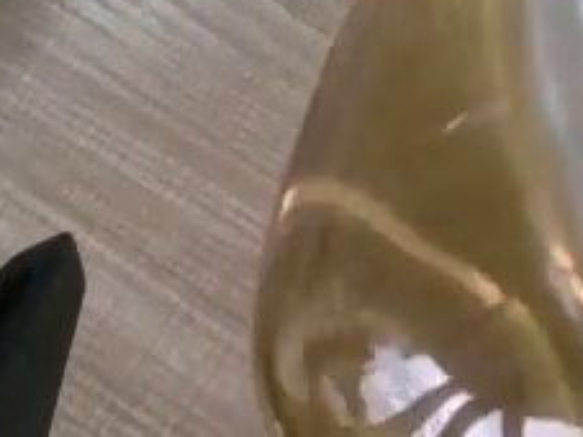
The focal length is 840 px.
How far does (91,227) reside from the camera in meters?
0.205

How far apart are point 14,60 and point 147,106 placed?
34 mm

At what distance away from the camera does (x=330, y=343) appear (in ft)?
0.637

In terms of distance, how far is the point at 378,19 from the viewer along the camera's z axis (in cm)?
20.6

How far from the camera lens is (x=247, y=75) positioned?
0.212 meters

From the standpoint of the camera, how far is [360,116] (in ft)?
0.661

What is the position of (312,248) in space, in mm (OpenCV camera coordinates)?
(5, 7, 198)

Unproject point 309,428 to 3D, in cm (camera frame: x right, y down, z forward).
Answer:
(0.4, 4.9, 19.3)

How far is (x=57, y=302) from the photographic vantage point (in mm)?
112

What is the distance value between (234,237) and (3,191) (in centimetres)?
5.6

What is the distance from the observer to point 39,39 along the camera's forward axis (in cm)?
21.3

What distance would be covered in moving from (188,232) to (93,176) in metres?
0.027

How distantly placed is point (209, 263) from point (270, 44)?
0.185 ft

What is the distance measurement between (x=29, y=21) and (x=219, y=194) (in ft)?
0.207

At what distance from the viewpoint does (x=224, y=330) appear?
0.658 ft

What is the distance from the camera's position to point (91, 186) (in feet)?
0.678

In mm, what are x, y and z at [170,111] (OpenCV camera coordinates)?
(-29, -26, 210)
